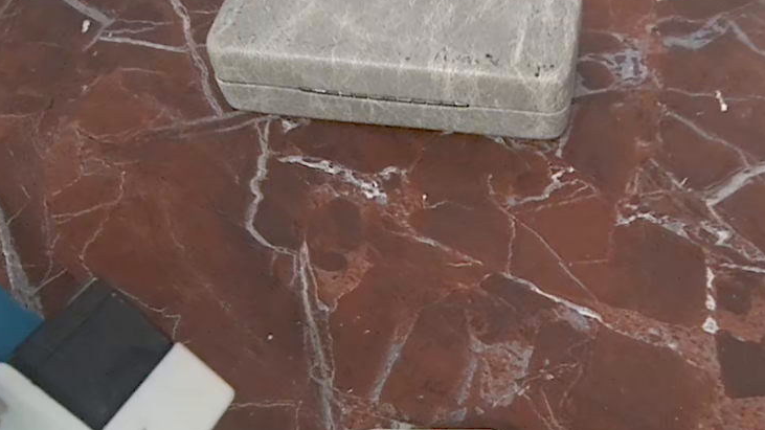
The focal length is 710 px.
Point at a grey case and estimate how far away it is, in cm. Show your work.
Pixel: (372, 43)
Opposite edges: (212, 25), (575, 59)
Size in the image = √((575 − 212)² + (59 − 25)²) = 365 px
Actual size ≈ 16.0 cm
Depth = focal length × actual size ÷ size in the image = 710 × 16.0 ÷ 365 = 31.1 cm
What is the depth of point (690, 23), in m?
0.35
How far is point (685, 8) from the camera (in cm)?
35.7
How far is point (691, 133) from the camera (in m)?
0.32
